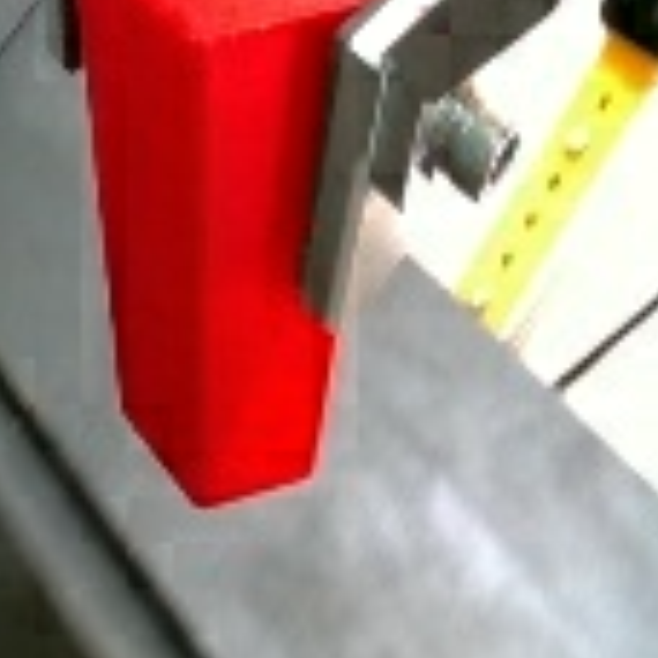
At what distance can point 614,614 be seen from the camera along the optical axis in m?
0.372

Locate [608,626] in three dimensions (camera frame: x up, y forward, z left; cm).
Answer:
(-8.5, 36.9, -10.4)

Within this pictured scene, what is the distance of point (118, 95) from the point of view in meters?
0.127

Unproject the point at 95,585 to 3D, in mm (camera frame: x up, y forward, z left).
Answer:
(-70, 319, 84)

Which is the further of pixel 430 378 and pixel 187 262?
pixel 430 378

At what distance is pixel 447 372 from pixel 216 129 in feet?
1.038

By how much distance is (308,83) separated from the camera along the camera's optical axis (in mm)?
120

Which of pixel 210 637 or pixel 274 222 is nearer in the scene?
pixel 274 222

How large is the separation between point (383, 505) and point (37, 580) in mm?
193

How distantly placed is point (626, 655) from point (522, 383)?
0.102 metres

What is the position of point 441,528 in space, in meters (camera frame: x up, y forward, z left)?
(-0.059, 0.375, -0.043)

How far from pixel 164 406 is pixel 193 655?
179mm

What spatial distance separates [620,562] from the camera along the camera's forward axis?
386mm

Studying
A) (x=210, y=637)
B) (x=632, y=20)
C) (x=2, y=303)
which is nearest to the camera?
(x=210, y=637)

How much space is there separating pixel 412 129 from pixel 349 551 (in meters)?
0.259

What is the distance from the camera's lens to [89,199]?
436 mm

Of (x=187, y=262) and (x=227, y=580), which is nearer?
(x=187, y=262)

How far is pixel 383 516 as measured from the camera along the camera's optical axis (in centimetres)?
37.2

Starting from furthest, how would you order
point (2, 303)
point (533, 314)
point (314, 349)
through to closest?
point (533, 314), point (2, 303), point (314, 349)

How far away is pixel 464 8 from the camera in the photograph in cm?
10.6

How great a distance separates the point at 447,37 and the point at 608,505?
321 millimetres

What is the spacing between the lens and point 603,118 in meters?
0.506

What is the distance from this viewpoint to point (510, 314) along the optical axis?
1.677 ft
